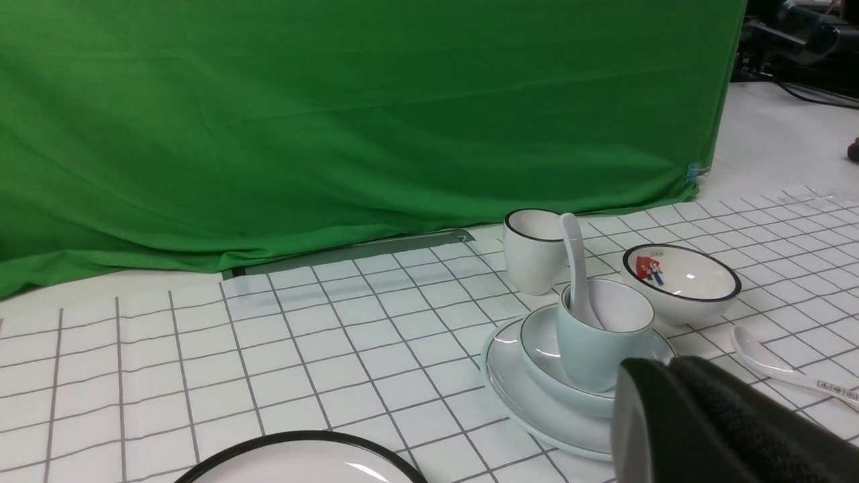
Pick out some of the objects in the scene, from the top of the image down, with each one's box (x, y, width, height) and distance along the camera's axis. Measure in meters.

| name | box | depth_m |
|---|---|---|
| green cloth | [0, 0, 745, 298] | 0.614 |
| white spoon | [558, 213, 45, 114] | 0.501 |
| light blue cup | [556, 279, 98, 113] | 0.473 |
| light blue bowl | [518, 305, 158, 113] | 0.522 |
| light blue plate | [480, 320, 131, 141] | 0.511 |
| white spoon | [731, 326, 128, 83] | 0.571 |
| white plate black rim | [175, 430, 252, 53] | 0.418 |

